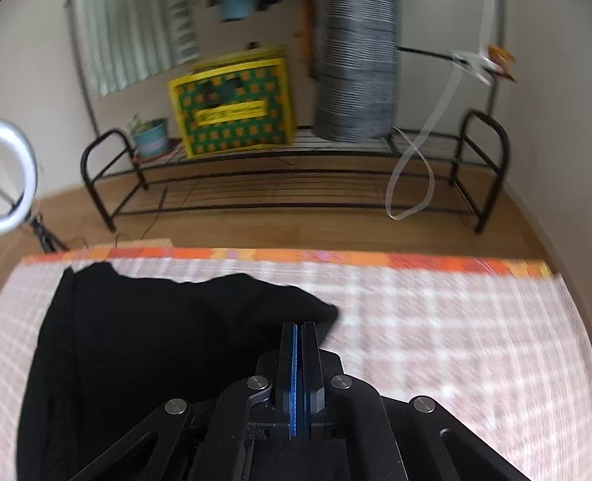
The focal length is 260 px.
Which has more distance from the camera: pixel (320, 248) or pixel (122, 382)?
Pixel (320, 248) is the farther one.
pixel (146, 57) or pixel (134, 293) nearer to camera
Pixel (134, 293) is in front.
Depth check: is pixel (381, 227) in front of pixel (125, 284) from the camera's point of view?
No
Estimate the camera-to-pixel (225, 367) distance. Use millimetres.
Approximately 199 mm.
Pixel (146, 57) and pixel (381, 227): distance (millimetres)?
Roughly 934 mm in a straight line.
